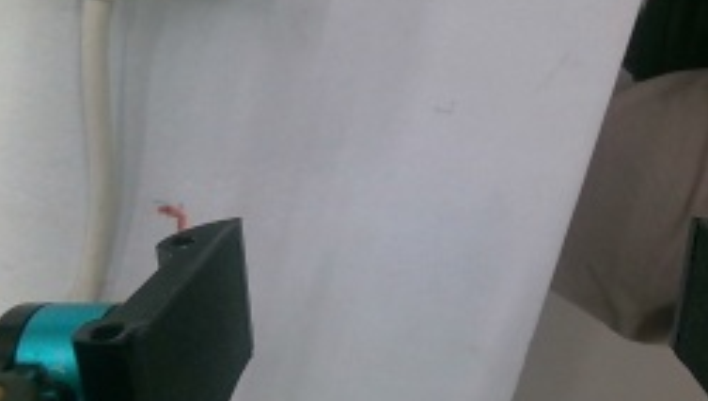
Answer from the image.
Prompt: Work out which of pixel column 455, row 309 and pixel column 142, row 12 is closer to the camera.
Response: pixel column 142, row 12

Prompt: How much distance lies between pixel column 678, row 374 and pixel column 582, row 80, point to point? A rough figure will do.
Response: 97 cm

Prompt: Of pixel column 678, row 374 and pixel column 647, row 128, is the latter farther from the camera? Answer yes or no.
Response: no

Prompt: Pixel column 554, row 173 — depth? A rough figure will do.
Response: 23 cm

